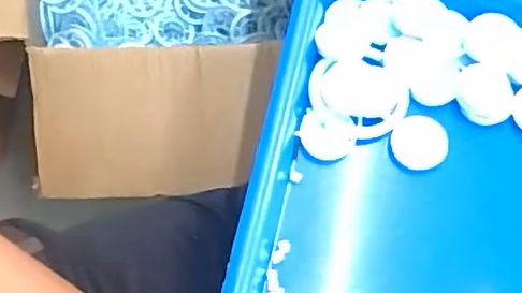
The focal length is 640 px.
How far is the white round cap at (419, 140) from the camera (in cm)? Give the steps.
Endpoints: (389, 143), (449, 143)
Physical size ≈ 3.4 cm
Size in the image = 449 - 389 = 60 px
Depth = focal length × physical size / size in the image = 640 × 3.4 / 60 = 36.3 cm
